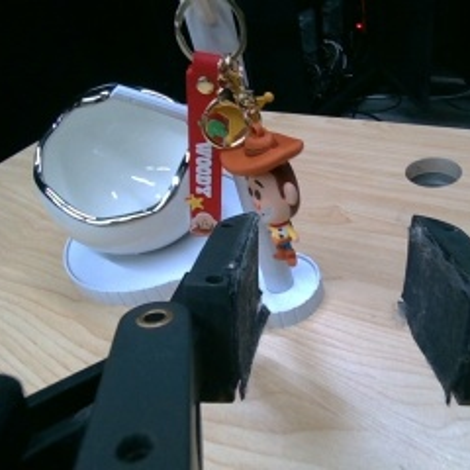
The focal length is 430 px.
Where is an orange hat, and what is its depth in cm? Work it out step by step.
Location: (269, 147)
Edges: (228, 170), (280, 135)
Size in the image = sqrt((280 - 228)^2 + (170 - 135)^2) = 63 px
Real size: about 2.9 cm
Distance from the camera = focal length * real size / size in the image = 430 * 2.9 / 63 = 19.8 cm
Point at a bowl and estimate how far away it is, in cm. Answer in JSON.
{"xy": [110, 153], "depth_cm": 36.5}
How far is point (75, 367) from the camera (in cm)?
28.7
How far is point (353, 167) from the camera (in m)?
0.417
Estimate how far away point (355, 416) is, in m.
0.230
